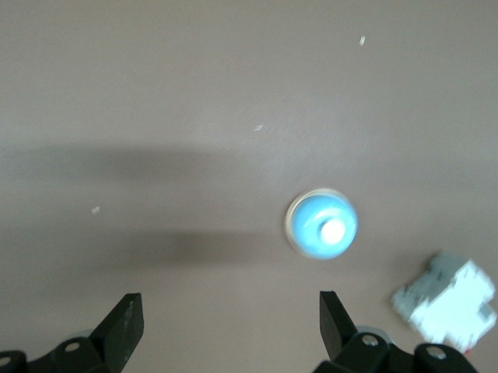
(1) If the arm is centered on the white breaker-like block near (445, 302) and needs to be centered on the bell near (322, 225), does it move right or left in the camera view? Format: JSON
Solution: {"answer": "left"}
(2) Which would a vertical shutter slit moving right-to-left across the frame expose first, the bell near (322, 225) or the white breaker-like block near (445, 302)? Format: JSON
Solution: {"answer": "the white breaker-like block"}
